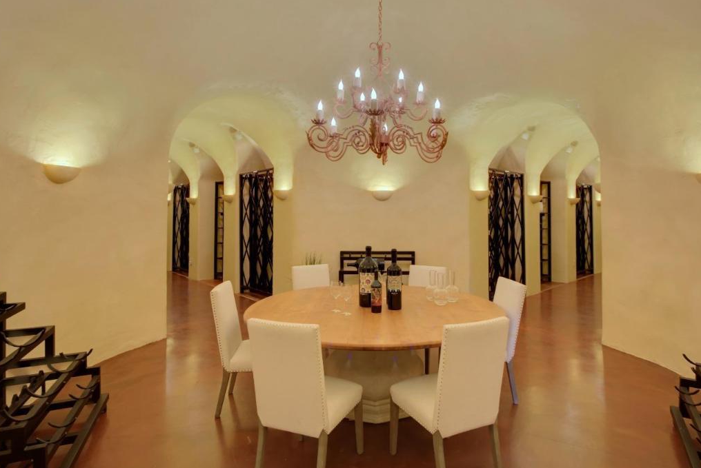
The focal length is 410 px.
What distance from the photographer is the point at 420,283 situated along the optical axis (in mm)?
3795

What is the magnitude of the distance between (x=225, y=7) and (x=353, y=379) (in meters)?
2.85

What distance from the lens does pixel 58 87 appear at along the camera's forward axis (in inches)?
115

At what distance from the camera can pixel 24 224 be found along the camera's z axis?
298 centimetres

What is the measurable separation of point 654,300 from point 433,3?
3.16 m

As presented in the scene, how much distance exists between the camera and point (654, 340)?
3433 mm

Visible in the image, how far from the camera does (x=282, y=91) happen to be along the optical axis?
4497 millimetres

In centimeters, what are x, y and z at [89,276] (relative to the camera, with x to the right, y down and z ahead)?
(-218, 35, 355)

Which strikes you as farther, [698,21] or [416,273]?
[416,273]

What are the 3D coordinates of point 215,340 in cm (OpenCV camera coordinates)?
(-135, 107, 423)

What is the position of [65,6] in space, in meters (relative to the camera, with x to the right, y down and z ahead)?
(-1.73, -1.39, 2.53)

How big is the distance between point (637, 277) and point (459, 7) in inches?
113

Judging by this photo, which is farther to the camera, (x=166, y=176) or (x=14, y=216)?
(x=166, y=176)

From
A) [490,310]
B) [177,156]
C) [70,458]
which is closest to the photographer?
[70,458]

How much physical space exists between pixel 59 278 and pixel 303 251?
110 inches

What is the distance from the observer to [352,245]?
5586 millimetres

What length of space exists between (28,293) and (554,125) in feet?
21.1

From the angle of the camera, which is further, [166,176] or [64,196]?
[166,176]

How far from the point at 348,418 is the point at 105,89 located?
3046 millimetres

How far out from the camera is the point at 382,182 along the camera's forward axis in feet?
18.0

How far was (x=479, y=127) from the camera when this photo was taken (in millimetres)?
5055

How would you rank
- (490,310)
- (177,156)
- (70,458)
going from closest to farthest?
(70,458), (490,310), (177,156)

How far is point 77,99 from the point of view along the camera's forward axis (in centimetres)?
311
